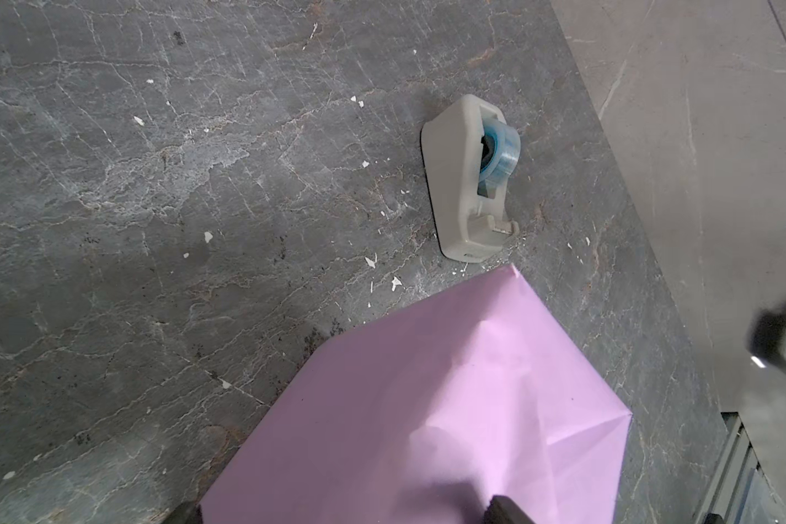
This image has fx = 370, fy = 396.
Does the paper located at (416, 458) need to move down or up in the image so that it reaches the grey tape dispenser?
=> up
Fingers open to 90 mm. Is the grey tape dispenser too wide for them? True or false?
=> false
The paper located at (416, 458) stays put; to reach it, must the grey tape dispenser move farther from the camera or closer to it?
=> closer
